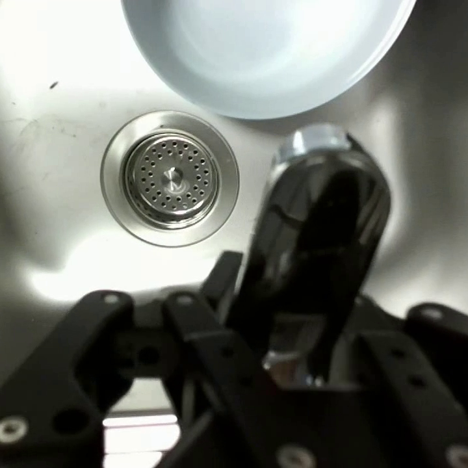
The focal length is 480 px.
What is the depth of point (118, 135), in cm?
39.6
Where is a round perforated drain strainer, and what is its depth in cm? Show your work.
Location: (169, 168)
Opposite edges: (160, 134), (183, 226)
Span in the image = sqrt((183 - 160)^2 + (226 - 134)^2) = 95 px
Real span: about 8.0 cm
Depth = focal length * real span / span in the image = 480 * 8.0 / 95 = 40.4 cm
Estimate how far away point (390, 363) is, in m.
0.097
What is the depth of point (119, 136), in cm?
39.6
